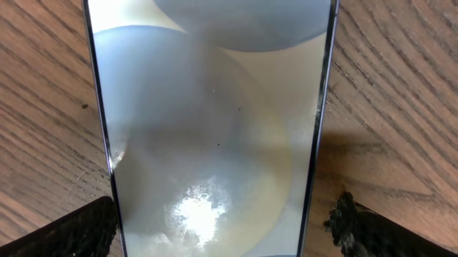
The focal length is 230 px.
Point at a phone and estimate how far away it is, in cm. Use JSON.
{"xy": [210, 65], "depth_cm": 7.3}
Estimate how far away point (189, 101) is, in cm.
7.6
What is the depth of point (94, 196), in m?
0.101
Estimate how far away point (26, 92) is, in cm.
8.8
